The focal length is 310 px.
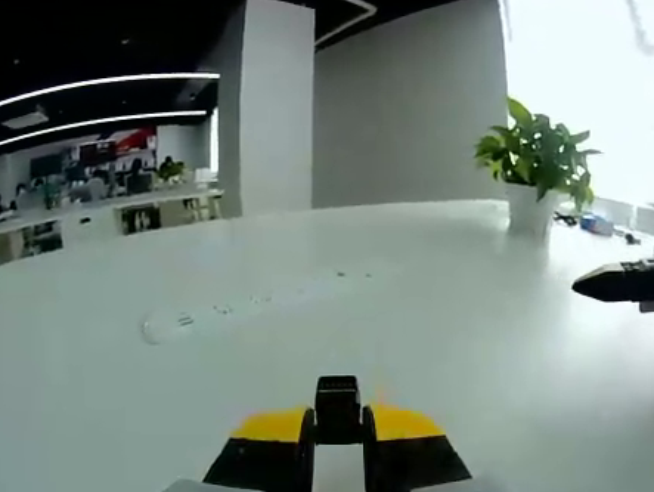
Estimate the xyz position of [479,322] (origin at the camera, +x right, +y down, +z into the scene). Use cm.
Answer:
(15.0, 7.4, 27.6)

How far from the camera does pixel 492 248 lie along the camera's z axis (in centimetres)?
55.0

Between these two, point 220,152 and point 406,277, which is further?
point 220,152

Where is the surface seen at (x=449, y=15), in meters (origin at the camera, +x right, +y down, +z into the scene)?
(1.041, -2.013, 2.017)

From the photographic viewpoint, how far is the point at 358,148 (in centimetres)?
315.7

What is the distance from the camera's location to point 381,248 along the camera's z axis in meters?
0.541

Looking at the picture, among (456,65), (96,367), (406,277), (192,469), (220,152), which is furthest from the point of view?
(220,152)

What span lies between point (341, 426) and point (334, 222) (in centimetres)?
68.9

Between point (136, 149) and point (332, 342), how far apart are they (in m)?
6.134

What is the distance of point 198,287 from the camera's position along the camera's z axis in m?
0.369

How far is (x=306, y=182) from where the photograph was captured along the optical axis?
2.727 m

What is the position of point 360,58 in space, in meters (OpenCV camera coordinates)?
(0.349, -1.982, 2.870)

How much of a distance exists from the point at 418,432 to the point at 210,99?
5785mm

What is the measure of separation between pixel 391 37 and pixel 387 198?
64.62 inches

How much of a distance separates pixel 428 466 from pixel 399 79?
10.050ft

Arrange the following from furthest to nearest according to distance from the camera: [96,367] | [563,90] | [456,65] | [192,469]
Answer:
[456,65], [563,90], [96,367], [192,469]

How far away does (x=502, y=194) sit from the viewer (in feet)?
6.804

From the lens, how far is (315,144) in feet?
12.030

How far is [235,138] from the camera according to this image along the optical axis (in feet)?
7.697

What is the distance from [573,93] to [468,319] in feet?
7.577

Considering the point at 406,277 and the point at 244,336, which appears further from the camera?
the point at 406,277

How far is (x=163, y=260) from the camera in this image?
0.478 meters
